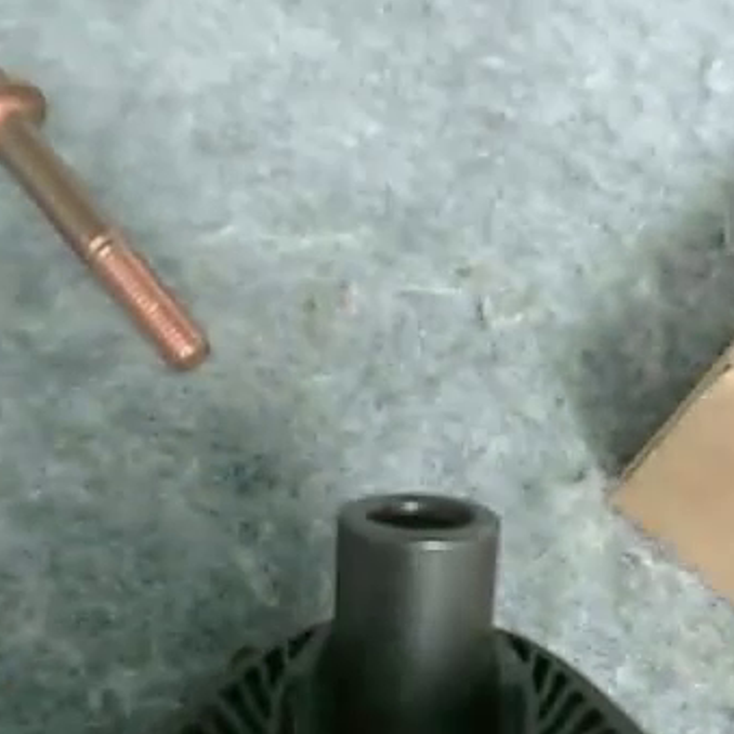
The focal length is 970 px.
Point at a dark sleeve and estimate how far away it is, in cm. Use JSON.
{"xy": [416, 577], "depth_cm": 11.0}
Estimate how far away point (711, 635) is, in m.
0.189
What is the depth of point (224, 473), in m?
0.180
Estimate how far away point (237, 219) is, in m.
0.205
